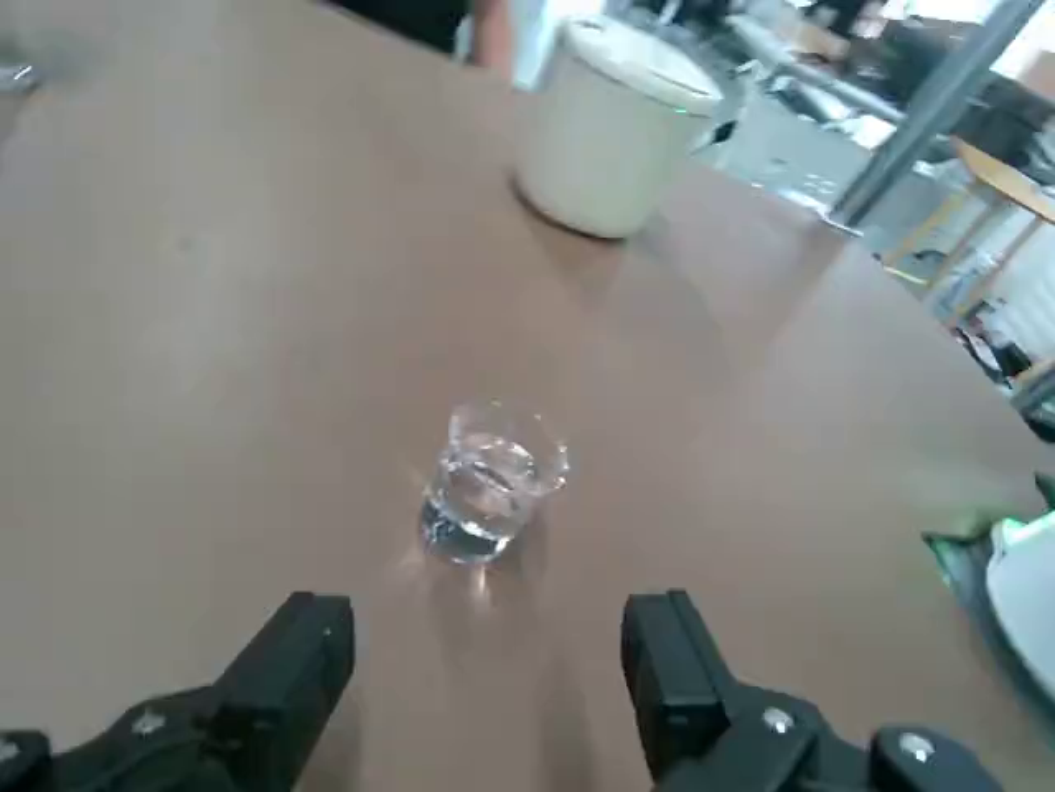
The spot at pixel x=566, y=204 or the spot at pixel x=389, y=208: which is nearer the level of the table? the spot at pixel x=389, y=208
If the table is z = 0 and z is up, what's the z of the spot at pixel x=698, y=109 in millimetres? about 129 millimetres
